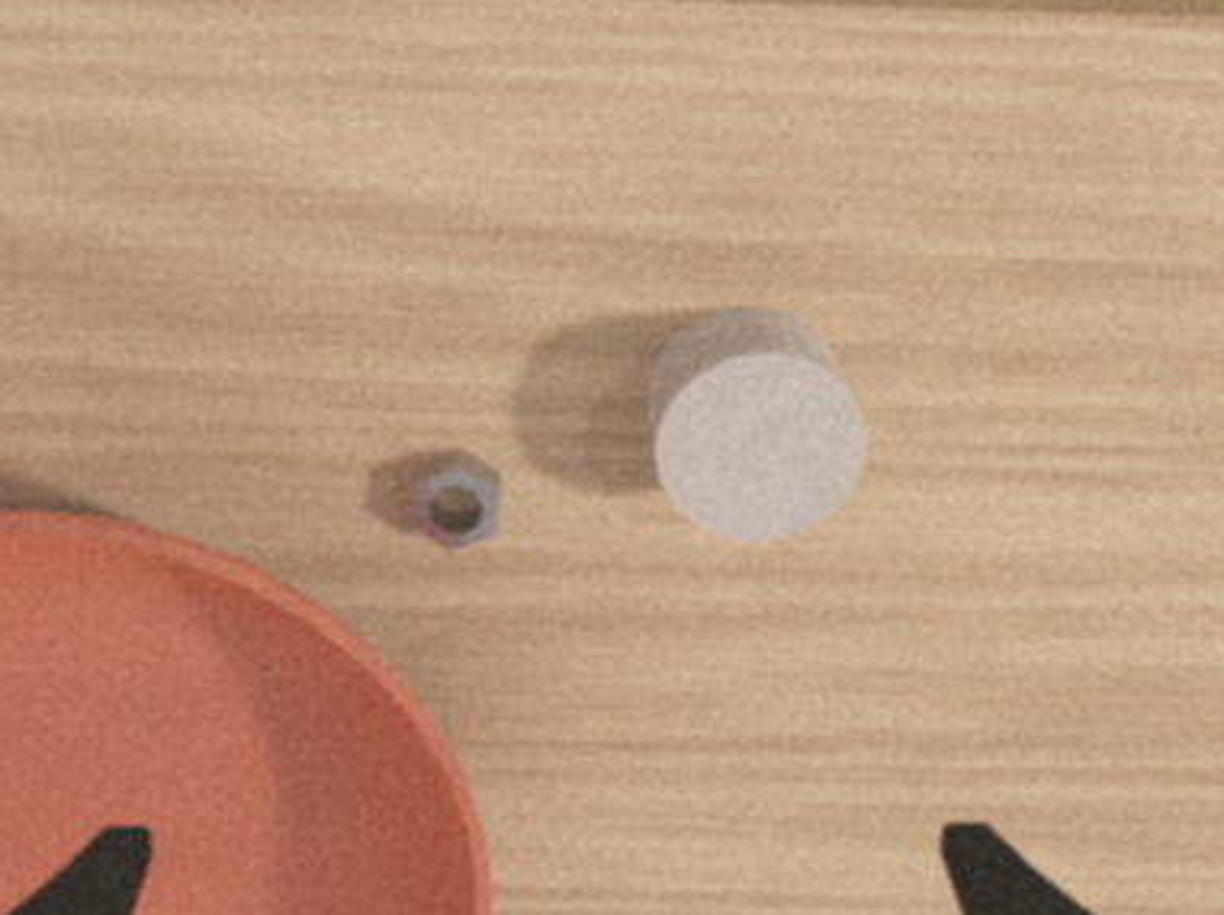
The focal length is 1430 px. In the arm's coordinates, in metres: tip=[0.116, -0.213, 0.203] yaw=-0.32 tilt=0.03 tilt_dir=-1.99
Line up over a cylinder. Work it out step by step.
Cylinder: pixel (753, 425)
Going straight down, the gripper lands at: (545, 376)
Gap right in the image ≈ 0.037 m
Gap up in the image ≈ 0.001 m
Image right, in the arm's axes = (cos(yaw), sin(yaw)) = (cos(-0.32), sin(-0.32)) = (0.949, -0.315)
Image up, in the arm's axes = (-sin(yaw), cos(yaw)) = (0.315, 0.949)
Move = gap right × image right + gap up × image up = 0.037 × (0.949, -0.315) + 0.001 × (0.315, 0.949) = (0.035, -0.011) m
Target = tip + move = (0.116, -0.213) + (0.035, -0.011) = (0.151, -0.224) m
Length of the move = √(0.035² + (-0.011)²) = 0.037 m
Lined up already (within 0.02 m)? 0.037 ≥ 0.02, so no
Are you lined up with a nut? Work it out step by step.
Nut: pixel (448, 521)
Going straight down, the gripper lands at: (545, 376)
Gap right in the image ≈ -0.019 m
Gap up in the image ≈ -0.029 m
Image right, in the arm's axes = (cos(yaw), sin(yaw)) = (cos(-0.32), sin(-0.32)) = (0.949, -0.315)
Image up, in the arm's axes = (-sin(yaw), cos(yaw)) = (0.315, 0.949)
Move = gap right × image right + gap up × image up = -0.019 × (0.949, -0.315) + (-0.029) × (0.315, 0.949) = (-0.027, -0.022) m
Target = tip + move = (0.116, -0.213) + (-0.027, -0.022) = (0.089, -0.235) m
Length of the move = √((-0.027)² + (-0.022)²) = 0.035 m
Lined up (within 0.02 m)? 0.035 ≥ 0.02, so no
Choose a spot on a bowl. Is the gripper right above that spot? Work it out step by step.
Bowl: pixel (43, 730)
Going straight down, the gripper lands at: (545, 376)
Gap right in the image ≈ -0.105 m
Gap up in the image ≈ -0.079 m
Image right, in the arm's axes = (cos(yaw), sin(yaw)) = (cos(-0.32), sin(-0.32)) = (0.949, -0.315)
Image up, in the arm's axes = (-sin(yaw), cos(yaw)) = (0.315, 0.949)
Move = gap right × image right + gap up × image up = -0.105 × (0.949, -0.315) + (-0.079) × (0.315, 0.949) = (-0.125, -0.042) m
Target = tip + move = (0.116, -0.213) + (-0.125, -0.042) = (-0.009, -0.255) m
Length of the move = √((-0.125)² + (-0.042)²) = 0.132 m
Lined up (within 0.02 m)? 0.132 ≥ 0.02, so no
